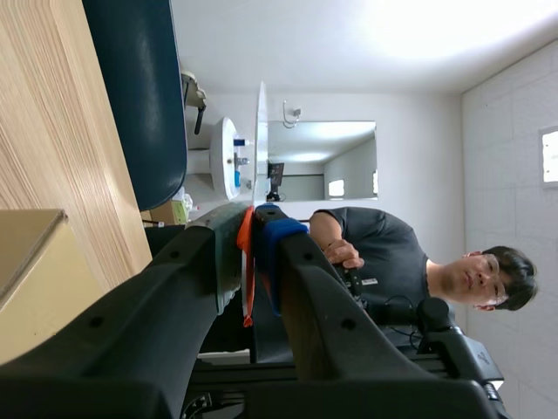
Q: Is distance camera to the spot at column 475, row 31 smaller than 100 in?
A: yes
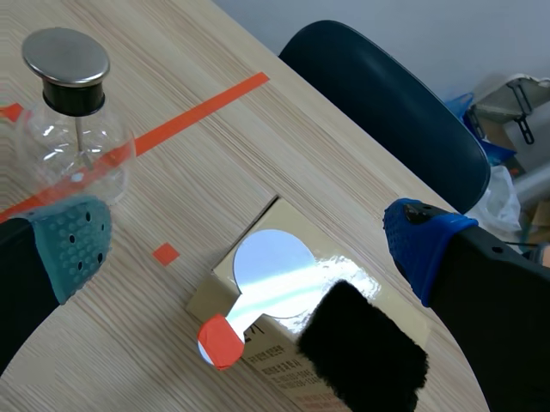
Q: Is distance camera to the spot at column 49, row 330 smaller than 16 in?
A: yes
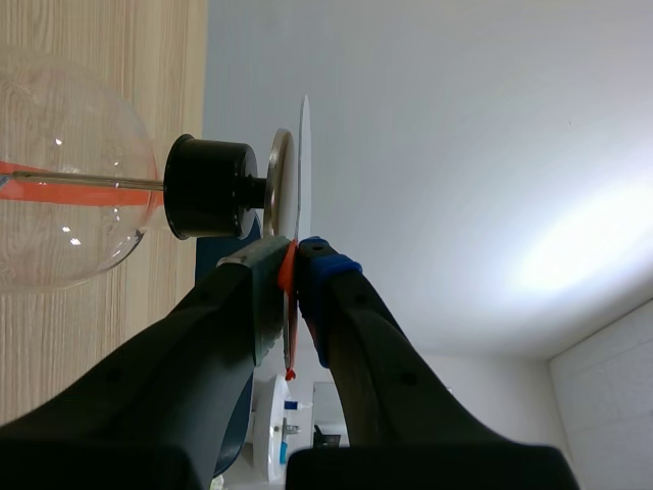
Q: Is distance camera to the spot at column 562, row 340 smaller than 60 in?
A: no
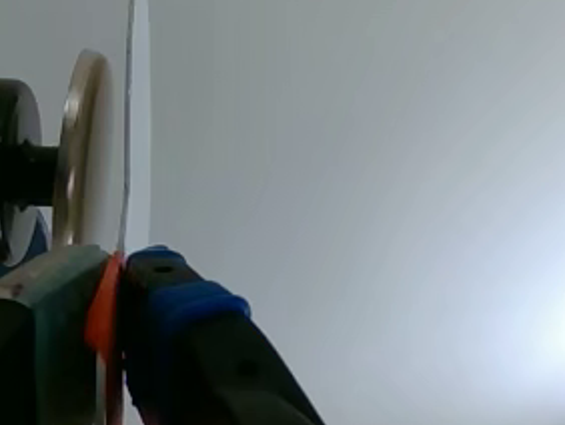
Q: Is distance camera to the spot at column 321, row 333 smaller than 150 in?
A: yes
